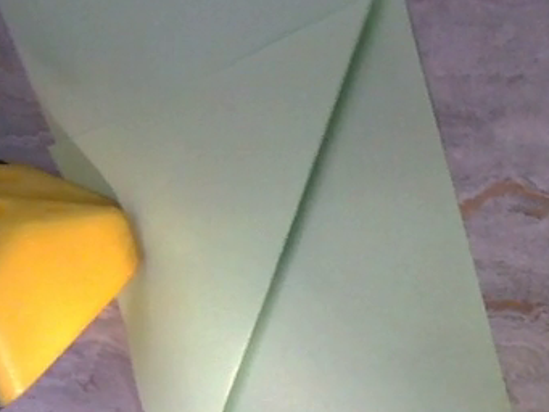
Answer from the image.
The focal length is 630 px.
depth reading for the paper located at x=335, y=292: 0.107 m
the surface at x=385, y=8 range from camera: 0.086 m
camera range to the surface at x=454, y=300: 0.090 m
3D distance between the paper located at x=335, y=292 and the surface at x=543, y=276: 0.038 m
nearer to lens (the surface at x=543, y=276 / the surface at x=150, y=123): the surface at x=543, y=276
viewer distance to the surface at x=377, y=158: 0.093 m
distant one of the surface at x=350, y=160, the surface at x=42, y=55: the surface at x=42, y=55
